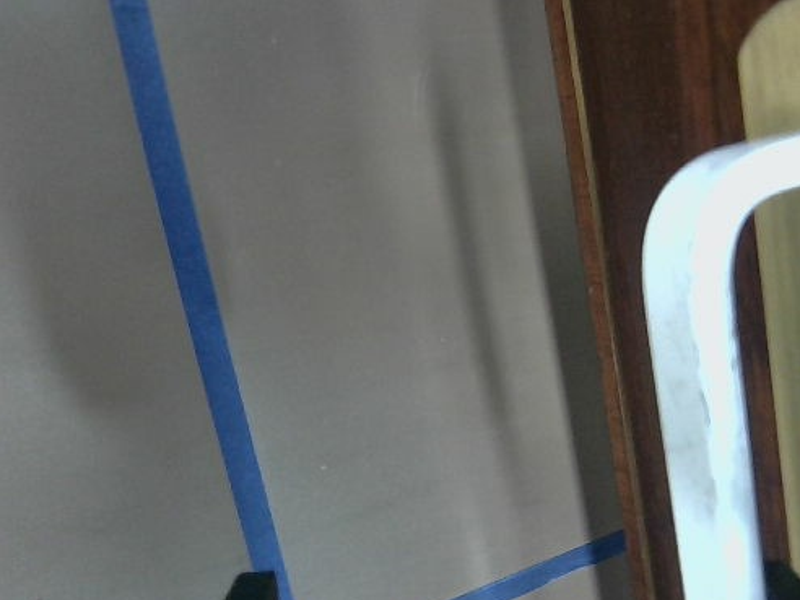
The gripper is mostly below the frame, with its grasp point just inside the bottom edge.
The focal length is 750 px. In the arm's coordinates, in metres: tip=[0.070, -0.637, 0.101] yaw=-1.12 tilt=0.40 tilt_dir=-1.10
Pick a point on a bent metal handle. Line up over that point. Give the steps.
Bent metal handle: pixel (706, 204)
Going straight down, the gripper lands at: (362, 455)
Offset right in the picture ≈ 0.019 m
Offset up in the picture ≈ 0.079 m
Picture right, in the arm's axes = (cos(yaw), sin(yaw)) = (cos(-1.12), sin(-1.12)) = (0.436, -0.900)
Picture up, in the arm's axes = (-sin(yaw), cos(yaw)) = (0.900, 0.436)
Move = offset right · picture right + offset up · picture up = 0.019 · (0.436, -0.900) + 0.079 · (0.900, 0.436) = (0.079, 0.017) m
Goal = tip + move = (0.070, -0.637) + (0.079, 0.017) = (0.149, -0.620) m
Length of the move = √(0.079² + 0.017²) = 0.081 m
Lined up before the move (within 0.02 m)? 0.081 ≥ 0.02, so no
